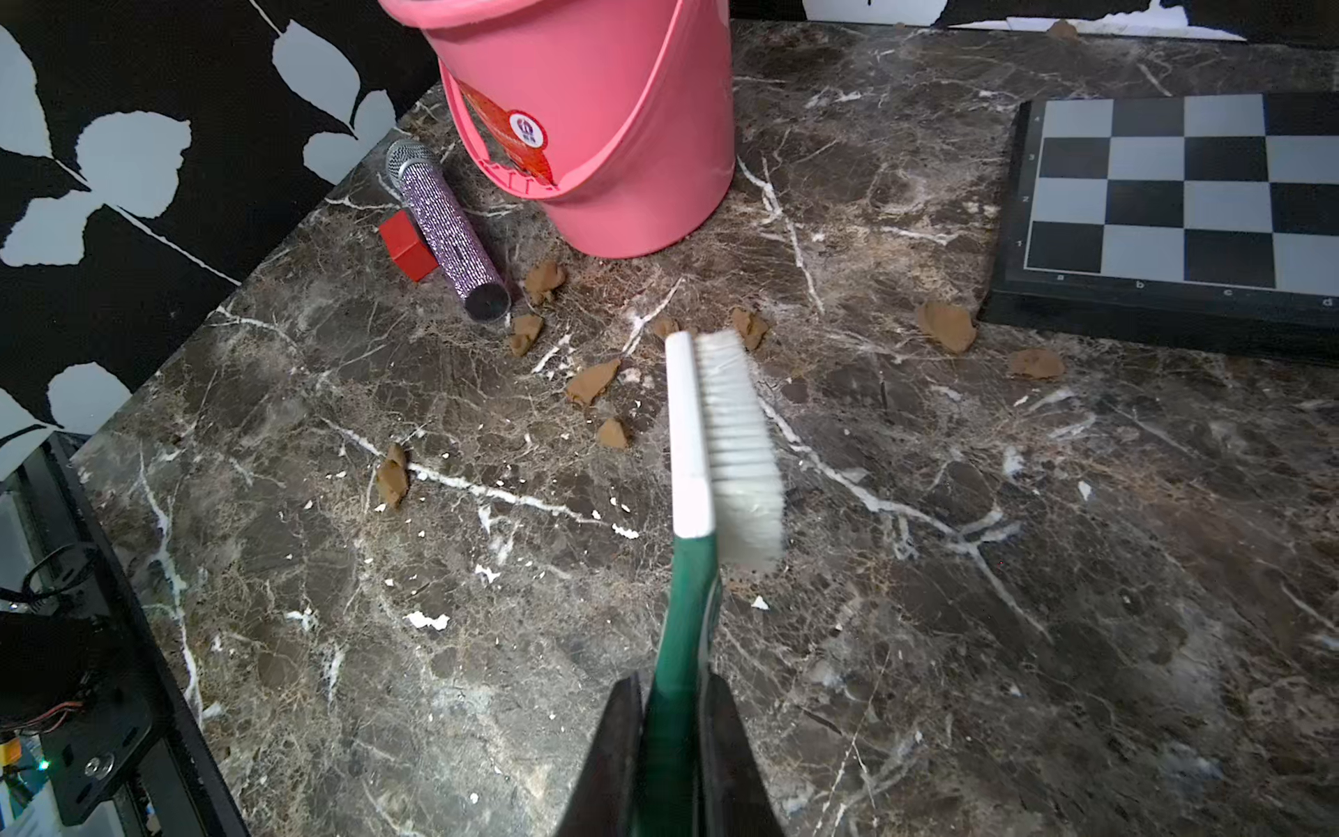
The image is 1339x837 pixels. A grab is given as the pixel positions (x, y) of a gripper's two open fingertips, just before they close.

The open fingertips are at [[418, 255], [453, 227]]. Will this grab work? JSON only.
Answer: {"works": false, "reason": "too_narrow"}

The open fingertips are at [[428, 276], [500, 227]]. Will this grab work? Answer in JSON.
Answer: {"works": false, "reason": "blocked"}

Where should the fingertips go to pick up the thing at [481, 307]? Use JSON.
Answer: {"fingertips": [[397, 275], [479, 218]]}

